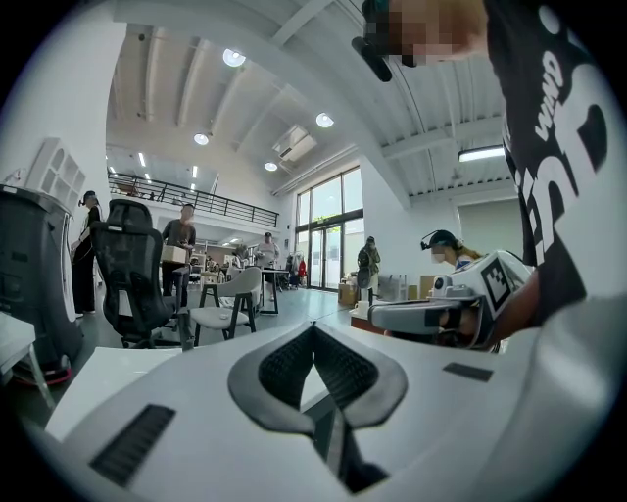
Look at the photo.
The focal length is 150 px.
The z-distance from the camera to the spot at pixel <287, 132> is 3987mm.
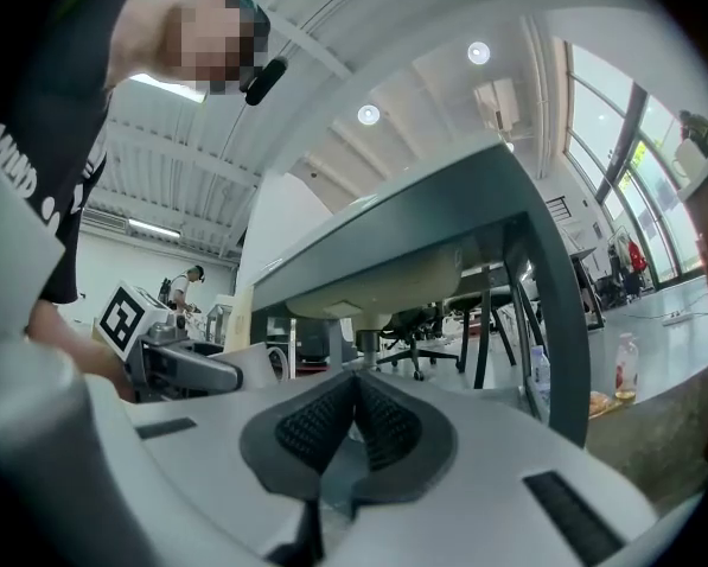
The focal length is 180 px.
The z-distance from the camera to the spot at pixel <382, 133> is 4410mm.
